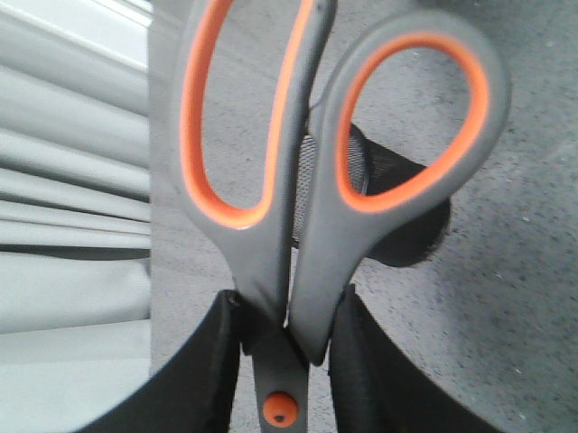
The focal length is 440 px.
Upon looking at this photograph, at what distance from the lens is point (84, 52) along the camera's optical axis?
76.8 cm

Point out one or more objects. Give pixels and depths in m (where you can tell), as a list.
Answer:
- scissors [298,234]
- handles [383,212]: 0.097 m

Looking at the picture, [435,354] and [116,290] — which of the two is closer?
[435,354]

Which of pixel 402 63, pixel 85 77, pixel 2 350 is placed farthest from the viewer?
pixel 85 77

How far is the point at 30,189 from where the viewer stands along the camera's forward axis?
0.615 meters

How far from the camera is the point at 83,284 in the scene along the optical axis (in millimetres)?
619

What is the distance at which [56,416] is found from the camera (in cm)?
49.6

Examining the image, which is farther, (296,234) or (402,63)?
(402,63)

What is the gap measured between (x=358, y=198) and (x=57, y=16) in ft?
2.693

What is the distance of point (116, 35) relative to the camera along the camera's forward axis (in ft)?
2.701

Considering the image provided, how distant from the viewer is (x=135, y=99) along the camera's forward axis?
82.5 cm

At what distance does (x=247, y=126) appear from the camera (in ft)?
1.797

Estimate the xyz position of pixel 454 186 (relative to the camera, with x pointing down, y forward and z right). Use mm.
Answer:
(-3, 96, 35)

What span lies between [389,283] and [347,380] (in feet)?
0.837

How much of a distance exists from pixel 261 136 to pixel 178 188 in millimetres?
424

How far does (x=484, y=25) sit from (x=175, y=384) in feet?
1.099

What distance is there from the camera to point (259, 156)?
51.4cm

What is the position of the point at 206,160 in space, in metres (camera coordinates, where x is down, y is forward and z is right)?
(-0.053, 0.608, -0.114)
